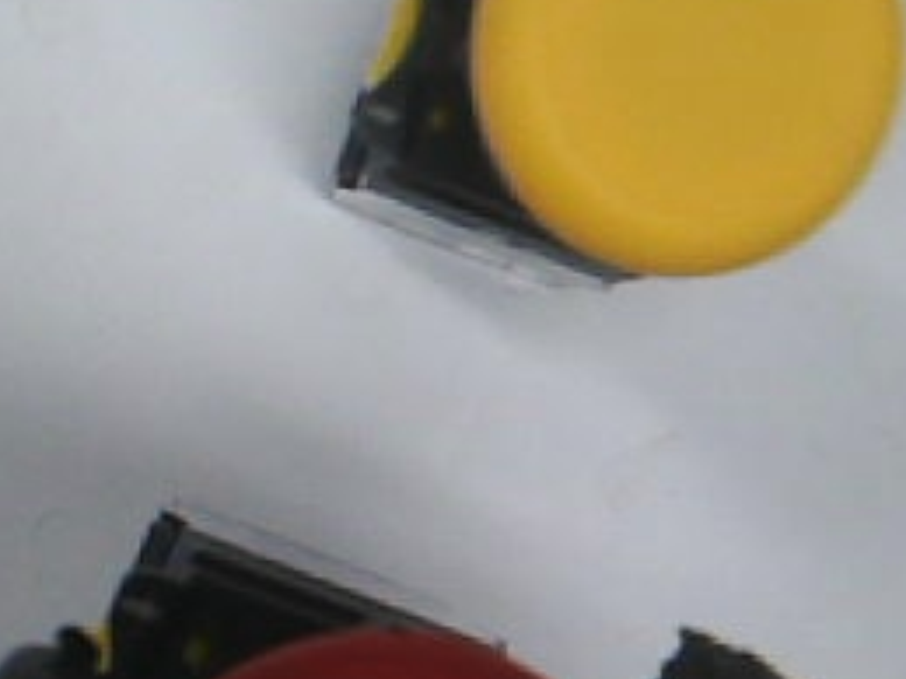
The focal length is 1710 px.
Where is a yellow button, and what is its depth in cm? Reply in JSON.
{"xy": [683, 15], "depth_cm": 14.4}
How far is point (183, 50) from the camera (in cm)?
21.2
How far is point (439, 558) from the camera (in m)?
0.221
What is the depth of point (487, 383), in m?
0.221
